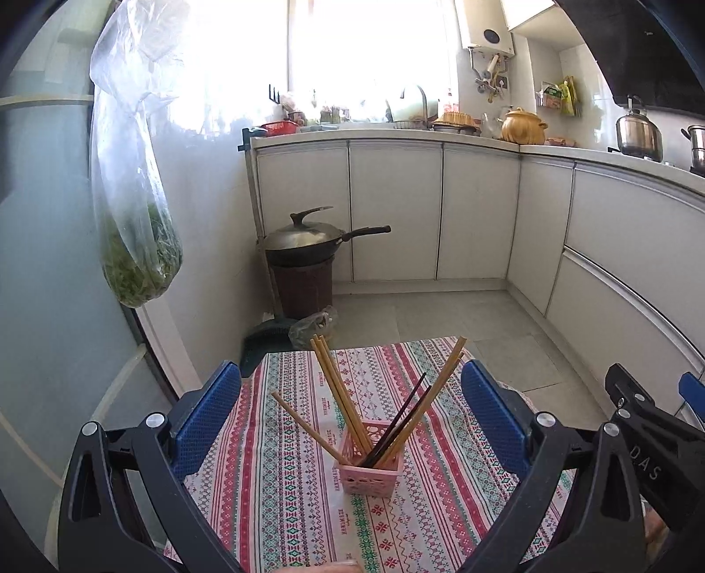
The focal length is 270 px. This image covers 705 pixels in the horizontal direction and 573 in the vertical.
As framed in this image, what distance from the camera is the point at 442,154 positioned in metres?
1.008

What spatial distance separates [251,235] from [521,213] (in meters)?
1.212

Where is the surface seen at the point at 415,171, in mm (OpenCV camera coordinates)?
(263, -489, 1047)

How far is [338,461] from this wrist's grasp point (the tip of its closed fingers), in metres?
0.200

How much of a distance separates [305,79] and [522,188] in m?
1.447

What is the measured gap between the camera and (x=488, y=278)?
1.277 metres

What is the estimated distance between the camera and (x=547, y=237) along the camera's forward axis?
88.3 centimetres

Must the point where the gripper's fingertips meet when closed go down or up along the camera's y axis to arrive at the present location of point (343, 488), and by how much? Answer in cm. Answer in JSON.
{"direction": "down", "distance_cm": 24.7}

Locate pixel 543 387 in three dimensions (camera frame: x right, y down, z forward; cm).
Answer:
(65.1, 33.7, 71.4)

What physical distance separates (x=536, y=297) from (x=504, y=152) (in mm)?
665

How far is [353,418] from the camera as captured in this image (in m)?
0.303

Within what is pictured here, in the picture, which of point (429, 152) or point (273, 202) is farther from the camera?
point (273, 202)

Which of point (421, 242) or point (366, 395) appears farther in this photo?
point (421, 242)

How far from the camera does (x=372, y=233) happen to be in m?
0.854

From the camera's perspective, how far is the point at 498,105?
50.28 inches

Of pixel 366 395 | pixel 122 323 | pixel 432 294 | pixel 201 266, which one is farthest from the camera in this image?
pixel 432 294

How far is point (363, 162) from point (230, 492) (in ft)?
3.713

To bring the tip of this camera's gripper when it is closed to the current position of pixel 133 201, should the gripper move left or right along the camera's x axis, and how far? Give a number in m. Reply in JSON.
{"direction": "left", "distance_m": 0.159}

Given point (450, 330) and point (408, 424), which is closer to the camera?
point (408, 424)

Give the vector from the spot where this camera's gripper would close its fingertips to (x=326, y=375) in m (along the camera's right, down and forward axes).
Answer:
(-0.030, 0.067, 0.175)

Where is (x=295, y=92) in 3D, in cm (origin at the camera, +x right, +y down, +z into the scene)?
(-36.0, -123.6, 136.4)

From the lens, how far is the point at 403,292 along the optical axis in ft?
4.340

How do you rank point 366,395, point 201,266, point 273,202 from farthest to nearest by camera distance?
1. point 273,202
2. point 201,266
3. point 366,395

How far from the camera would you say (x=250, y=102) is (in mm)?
894

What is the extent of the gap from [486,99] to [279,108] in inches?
51.23

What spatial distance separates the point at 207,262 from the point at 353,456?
63.7 centimetres

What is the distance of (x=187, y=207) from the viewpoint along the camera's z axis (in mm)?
579
